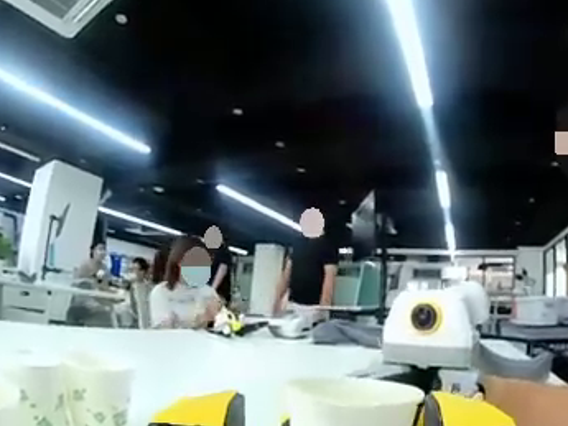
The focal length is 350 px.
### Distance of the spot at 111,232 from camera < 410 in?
yep

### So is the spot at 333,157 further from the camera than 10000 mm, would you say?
nope

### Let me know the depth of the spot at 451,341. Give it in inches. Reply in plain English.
Measured from the camera, the spot at 451,341 is 8.8 in away.

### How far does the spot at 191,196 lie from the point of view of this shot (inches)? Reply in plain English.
The z-distance from the camera to the spot at 191,196 is 231.6 in.

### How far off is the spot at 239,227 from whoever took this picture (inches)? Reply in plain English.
The spot at 239,227 is at a depth of 226.7 in.

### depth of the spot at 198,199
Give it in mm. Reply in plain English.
The range from the camera to the spot at 198,199 is 5828 mm.

